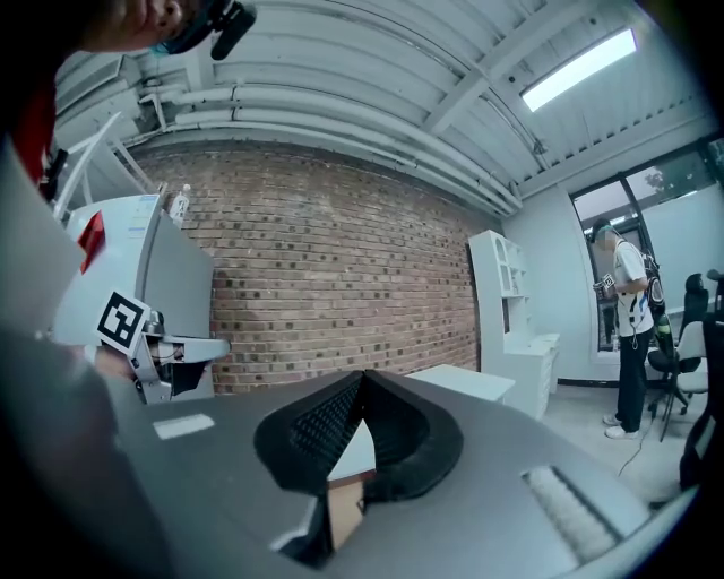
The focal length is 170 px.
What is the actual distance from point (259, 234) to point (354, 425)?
3.594ft

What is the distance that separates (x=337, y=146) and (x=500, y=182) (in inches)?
89.09

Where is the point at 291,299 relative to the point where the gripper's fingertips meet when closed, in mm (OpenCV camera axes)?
(-409, 12, 817)

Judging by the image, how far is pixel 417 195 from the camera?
147.8 centimetres

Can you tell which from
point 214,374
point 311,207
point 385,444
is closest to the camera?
point 385,444

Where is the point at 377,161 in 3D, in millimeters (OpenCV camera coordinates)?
(117, -1169, 1361)

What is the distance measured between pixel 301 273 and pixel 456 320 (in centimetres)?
131.9

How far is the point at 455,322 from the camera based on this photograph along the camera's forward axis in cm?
138.7

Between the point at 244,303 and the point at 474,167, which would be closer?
the point at 244,303

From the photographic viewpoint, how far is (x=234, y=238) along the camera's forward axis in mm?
842

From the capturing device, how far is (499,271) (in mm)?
1294

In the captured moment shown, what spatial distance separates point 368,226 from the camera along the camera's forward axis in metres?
1.196

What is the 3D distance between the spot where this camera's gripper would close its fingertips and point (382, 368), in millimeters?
1078

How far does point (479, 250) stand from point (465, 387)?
1267mm

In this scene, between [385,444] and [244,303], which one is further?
[244,303]

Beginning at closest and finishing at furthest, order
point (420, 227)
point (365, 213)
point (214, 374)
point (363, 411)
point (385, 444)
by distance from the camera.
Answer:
point (385, 444) < point (363, 411) < point (214, 374) < point (365, 213) < point (420, 227)

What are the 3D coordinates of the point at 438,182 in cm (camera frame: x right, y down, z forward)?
(80.6, -115.0, 160.8)

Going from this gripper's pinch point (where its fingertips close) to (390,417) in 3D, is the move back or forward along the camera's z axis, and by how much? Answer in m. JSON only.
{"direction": "back", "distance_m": 0.029}

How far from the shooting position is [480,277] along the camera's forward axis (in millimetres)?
1456

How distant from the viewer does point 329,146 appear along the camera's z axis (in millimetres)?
1180

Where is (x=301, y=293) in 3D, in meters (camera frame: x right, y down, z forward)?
(-0.364, 0.033, 0.949)

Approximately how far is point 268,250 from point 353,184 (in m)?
0.811

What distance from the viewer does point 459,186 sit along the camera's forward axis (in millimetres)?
1565

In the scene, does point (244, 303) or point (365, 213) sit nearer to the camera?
point (244, 303)

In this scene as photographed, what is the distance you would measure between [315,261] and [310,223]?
0.862ft

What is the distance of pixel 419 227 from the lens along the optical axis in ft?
4.574

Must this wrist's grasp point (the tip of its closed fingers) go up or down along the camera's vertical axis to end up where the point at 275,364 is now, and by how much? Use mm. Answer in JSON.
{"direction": "down", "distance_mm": 370}
